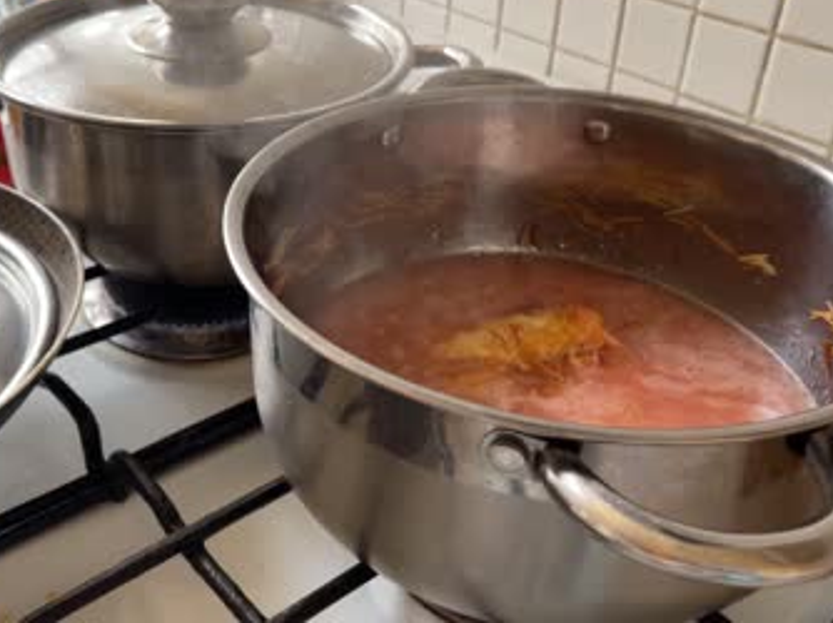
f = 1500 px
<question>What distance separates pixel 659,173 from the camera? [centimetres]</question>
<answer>Approximately 64.6 centimetres.</answer>
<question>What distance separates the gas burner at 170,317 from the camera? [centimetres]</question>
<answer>Approximately 68.7 centimetres.</answer>
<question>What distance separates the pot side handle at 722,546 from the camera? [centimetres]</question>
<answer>Approximately 44.1 centimetres.</answer>
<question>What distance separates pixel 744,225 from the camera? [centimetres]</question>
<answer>Approximately 64.9 centimetres.</answer>
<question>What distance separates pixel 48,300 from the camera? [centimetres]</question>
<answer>Approximately 58.5 centimetres.</answer>
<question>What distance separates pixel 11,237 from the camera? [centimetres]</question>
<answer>Approximately 61.5 centimetres.</answer>
